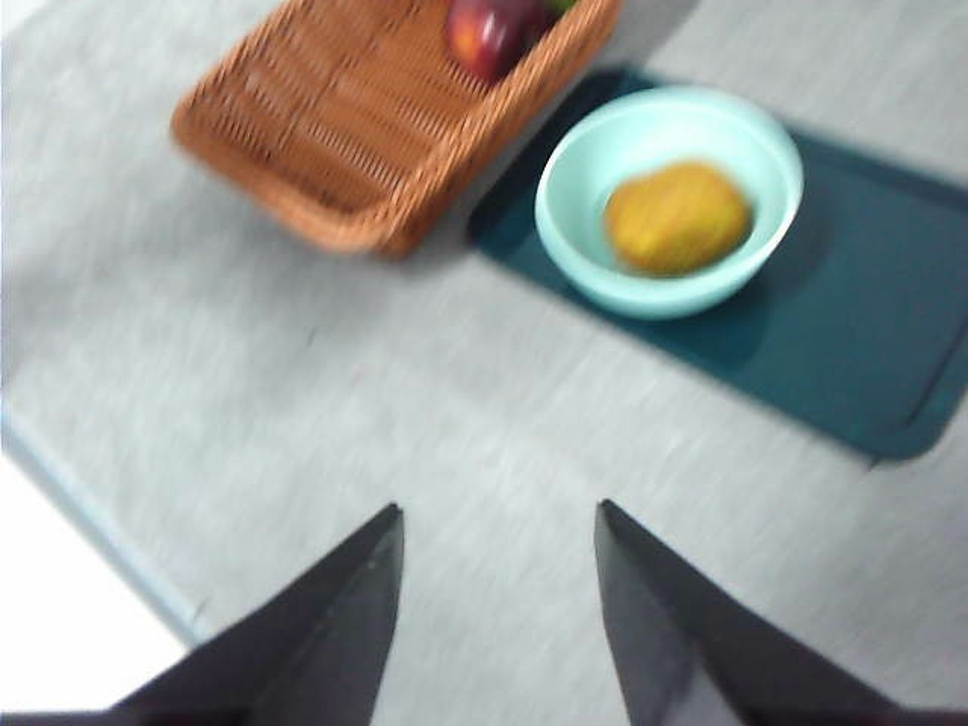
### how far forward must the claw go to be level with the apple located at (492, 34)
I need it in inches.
13.2 inches

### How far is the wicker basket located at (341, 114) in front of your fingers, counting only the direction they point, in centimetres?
39.6 centimetres

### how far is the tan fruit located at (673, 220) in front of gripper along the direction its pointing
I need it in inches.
9.1 inches

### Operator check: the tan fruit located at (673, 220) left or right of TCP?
Right

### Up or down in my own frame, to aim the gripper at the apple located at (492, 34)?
Up

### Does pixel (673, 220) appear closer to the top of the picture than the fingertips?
Yes

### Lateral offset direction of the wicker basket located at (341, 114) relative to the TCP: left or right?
Left

